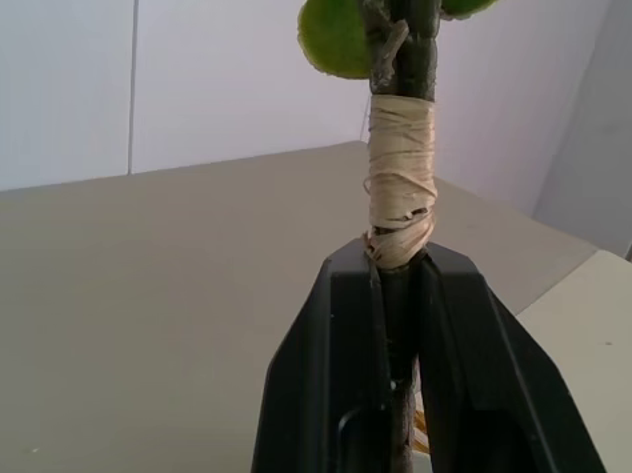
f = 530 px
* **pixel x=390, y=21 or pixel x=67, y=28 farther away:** Pixel x=67, y=28
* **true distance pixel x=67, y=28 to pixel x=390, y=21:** 472 millimeters
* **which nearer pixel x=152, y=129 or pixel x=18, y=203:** Pixel x=18, y=203
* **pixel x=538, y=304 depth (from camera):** 517 millimeters
